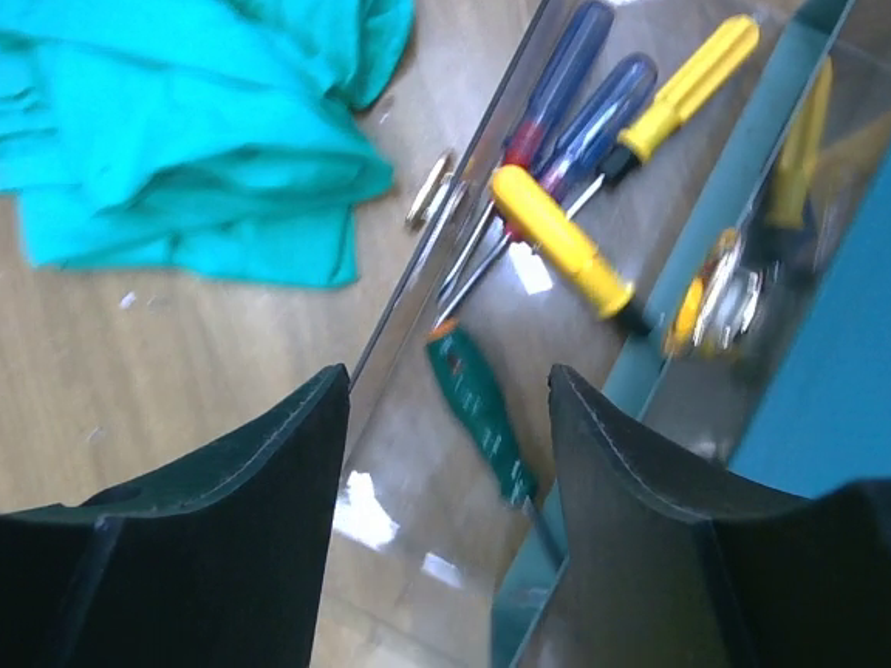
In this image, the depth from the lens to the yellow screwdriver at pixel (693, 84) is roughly 27.6 centimeters.
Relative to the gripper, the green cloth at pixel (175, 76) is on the left.
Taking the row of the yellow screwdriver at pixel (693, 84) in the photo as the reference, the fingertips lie below it.
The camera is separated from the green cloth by 25.2 centimeters.
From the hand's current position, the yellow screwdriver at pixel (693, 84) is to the right.
